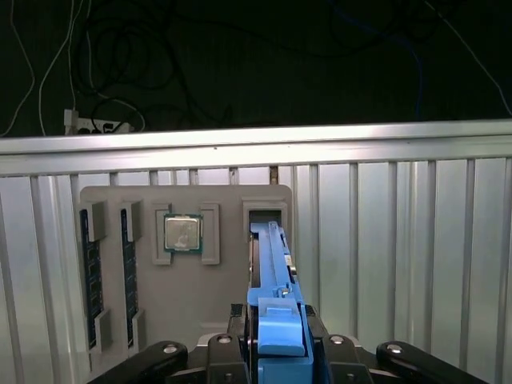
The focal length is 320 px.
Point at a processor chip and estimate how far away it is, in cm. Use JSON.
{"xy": [182, 228], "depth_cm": 29.9}
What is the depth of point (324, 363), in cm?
9.8
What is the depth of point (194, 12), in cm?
107.8
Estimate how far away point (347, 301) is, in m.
0.331
